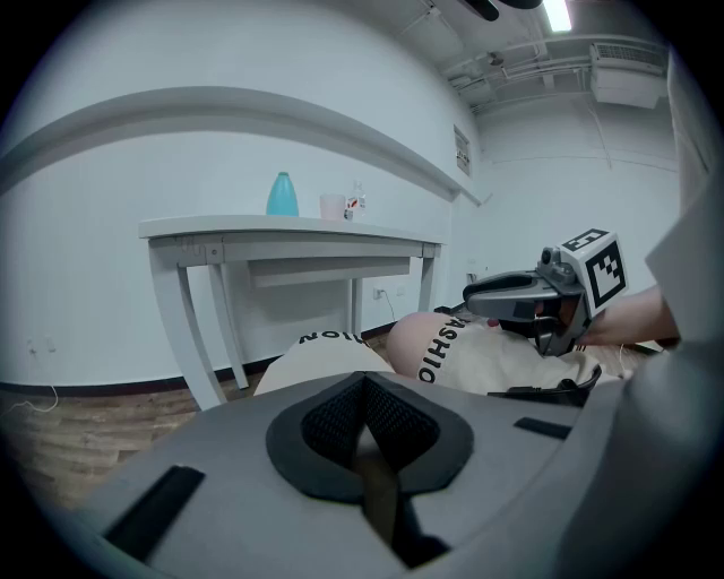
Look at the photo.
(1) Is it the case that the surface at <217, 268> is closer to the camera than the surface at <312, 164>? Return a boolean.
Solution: True
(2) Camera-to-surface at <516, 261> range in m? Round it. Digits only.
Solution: 1.64
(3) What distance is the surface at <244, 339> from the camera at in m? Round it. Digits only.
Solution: 0.80
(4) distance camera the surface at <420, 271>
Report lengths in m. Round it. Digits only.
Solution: 1.52
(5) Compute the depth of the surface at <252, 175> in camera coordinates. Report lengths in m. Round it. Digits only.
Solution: 0.67
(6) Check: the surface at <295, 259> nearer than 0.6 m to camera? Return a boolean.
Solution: True
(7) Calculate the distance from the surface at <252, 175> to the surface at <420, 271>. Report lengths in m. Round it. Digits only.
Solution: 1.43
